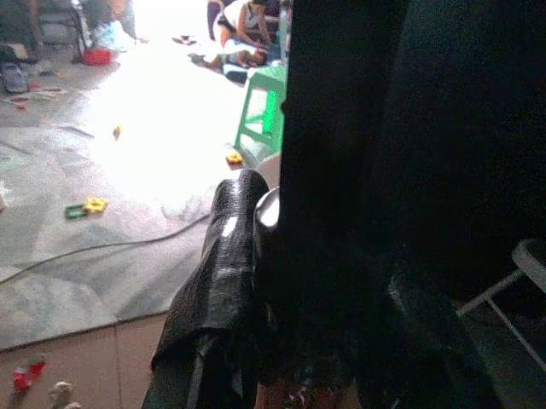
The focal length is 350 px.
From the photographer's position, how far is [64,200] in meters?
1.246

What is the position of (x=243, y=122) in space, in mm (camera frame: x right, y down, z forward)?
(-153, -387, 1652)

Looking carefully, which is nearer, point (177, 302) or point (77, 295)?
point (177, 302)

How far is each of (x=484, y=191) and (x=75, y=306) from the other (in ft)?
3.682

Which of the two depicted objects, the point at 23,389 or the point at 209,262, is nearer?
the point at 209,262

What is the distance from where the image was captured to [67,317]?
2.964 feet

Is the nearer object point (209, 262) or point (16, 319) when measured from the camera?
point (209, 262)

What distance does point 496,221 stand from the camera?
0.923 m

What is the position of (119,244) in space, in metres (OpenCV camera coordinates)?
(-0.507, 0.133, 1.125)

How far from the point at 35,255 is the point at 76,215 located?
20.0cm

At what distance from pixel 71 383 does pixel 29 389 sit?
0.083m

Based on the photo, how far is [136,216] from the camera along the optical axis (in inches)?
48.95

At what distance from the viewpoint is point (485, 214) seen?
36.19 inches

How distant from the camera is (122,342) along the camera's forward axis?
875mm

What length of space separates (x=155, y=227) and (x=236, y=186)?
1.195 meters

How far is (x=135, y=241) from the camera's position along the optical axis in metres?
1.145

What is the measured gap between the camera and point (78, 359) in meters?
0.828

